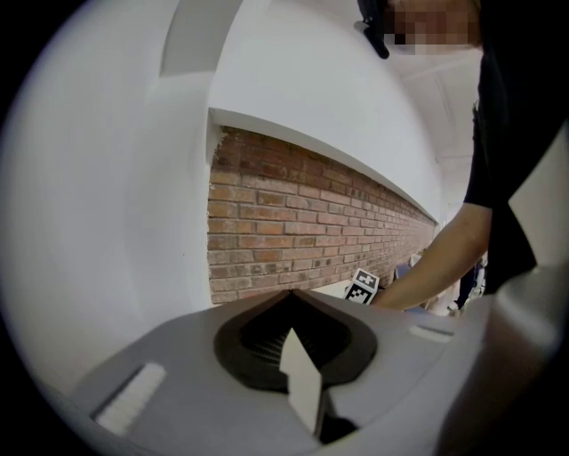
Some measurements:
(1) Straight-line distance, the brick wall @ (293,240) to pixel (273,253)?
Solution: 4.4 in.
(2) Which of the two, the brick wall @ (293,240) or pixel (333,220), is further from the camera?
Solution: Pixel (333,220).
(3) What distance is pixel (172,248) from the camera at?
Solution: 8.4 in.
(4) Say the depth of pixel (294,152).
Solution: 21.3 in.
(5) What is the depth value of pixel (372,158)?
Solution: 22.1 in.
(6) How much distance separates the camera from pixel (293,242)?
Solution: 23.8 in.
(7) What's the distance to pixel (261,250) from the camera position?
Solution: 21.3 in.
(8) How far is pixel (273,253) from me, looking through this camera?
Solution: 22.3 in.
